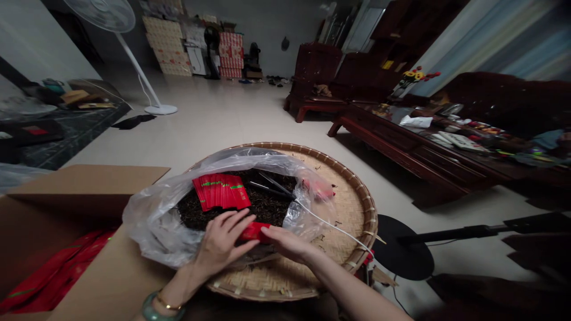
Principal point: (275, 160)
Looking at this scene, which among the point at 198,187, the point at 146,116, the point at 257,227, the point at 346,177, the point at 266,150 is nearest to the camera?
the point at 257,227

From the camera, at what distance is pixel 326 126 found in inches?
78.78

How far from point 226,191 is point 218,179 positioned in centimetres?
5.7

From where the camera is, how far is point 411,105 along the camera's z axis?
2.32 m

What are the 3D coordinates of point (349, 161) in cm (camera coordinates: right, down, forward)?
(76.5, 1.6, 143.4)

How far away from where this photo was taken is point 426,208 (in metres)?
1.08

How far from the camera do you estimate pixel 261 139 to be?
57.80 inches

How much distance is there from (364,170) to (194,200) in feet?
4.75

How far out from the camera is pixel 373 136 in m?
1.34

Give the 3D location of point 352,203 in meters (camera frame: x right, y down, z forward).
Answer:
(0.295, 0.219, 0.531)

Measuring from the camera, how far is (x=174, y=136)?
4.529 feet

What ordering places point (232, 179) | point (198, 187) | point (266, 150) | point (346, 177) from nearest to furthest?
point (198, 187) → point (232, 179) → point (266, 150) → point (346, 177)

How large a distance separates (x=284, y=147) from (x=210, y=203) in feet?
1.58

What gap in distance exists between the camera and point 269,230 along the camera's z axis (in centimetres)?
29.5

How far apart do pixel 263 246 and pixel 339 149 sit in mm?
1532

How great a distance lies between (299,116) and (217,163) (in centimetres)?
183.1

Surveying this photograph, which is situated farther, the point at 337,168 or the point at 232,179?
the point at 337,168

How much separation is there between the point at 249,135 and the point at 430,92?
2.93 meters

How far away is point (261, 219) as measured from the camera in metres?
0.42

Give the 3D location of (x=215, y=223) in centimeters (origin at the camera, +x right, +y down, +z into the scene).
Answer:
(-12.3, 17.1, 28.6)

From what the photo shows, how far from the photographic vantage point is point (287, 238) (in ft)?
0.90

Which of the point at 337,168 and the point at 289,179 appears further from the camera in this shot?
the point at 337,168

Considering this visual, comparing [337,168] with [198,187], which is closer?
[198,187]
